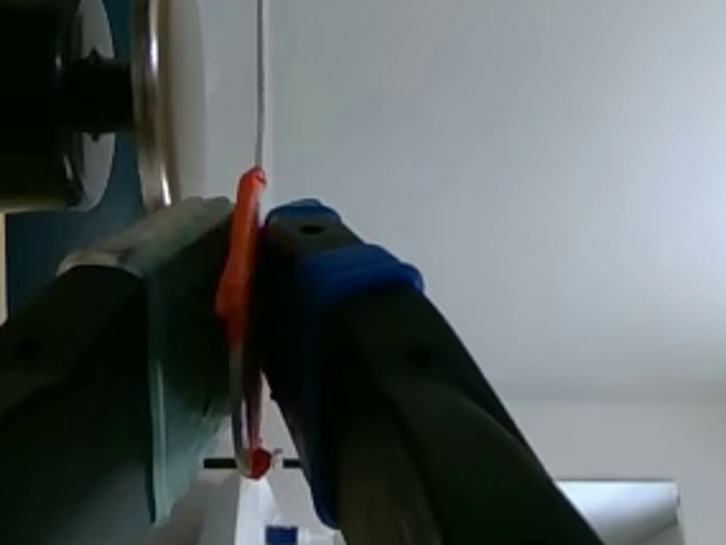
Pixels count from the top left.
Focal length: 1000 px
1. What's the camera depth reading for the metal plate at pixel (166,72)? I need it in m. Number only.
0.13
2. Is the point at (373,57) nearer to the camera than the point at (498,205), or the other way round?
point at (373,57)
3. Which one is closer to the lens, the point at (345,278) or the point at (391,138), in this image?
point at (345,278)
